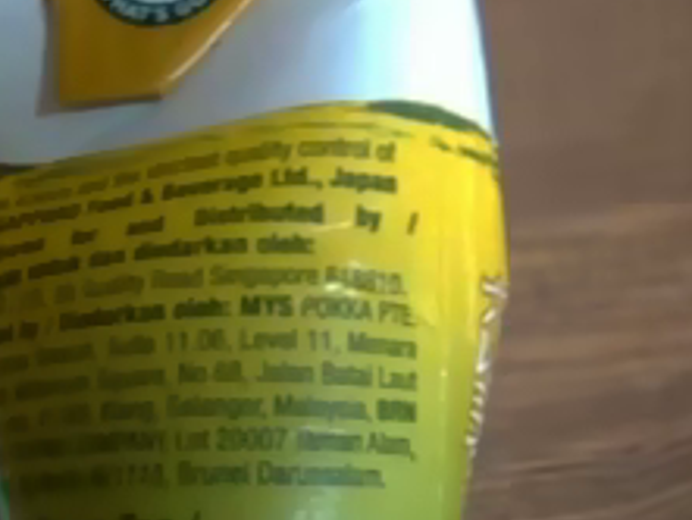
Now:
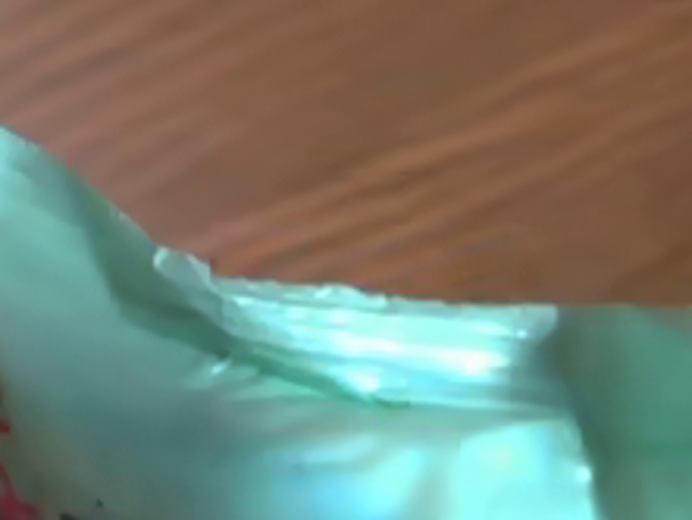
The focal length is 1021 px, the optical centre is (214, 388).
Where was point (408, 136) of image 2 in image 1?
out of view
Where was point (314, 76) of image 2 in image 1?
out of view
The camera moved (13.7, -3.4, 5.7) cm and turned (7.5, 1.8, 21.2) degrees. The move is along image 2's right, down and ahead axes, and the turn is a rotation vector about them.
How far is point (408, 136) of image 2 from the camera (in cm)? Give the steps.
In image 1: out of view, so can't triangulate
Depth: about 29.6 cm
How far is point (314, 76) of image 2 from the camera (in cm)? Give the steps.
In image 1: out of view, so can't triangulate
Depth: about 28.5 cm
